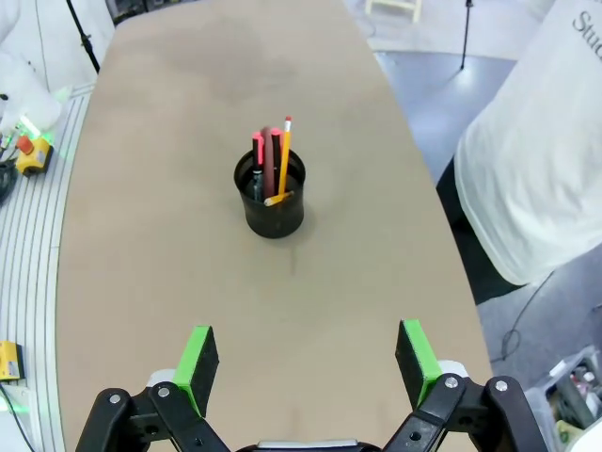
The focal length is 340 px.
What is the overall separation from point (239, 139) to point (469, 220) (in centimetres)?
44.5

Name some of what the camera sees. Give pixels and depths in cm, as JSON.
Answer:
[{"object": "dark red pen", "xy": [268, 162], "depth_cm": 39.8}]

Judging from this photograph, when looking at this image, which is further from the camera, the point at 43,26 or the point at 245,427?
the point at 43,26

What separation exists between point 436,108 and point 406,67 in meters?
0.400

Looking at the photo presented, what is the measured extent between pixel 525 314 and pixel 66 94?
1.987 meters

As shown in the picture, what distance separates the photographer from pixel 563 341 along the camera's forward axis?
1.274 meters

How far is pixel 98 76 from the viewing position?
0.613 meters

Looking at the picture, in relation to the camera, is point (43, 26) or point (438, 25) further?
point (438, 25)

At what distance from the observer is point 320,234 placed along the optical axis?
1.524 ft

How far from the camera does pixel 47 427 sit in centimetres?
44.2

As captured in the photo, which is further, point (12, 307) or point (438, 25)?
point (438, 25)

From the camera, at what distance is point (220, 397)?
1.236 feet

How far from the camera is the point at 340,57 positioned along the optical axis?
620 millimetres

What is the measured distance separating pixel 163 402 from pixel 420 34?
2777 mm

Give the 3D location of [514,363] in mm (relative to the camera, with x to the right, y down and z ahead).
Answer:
(960, 576, 1251)

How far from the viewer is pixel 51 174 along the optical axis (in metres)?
0.669

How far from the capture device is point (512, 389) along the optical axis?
93 mm

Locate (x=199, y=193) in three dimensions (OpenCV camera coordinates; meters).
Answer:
(-0.150, -0.061, 0.490)
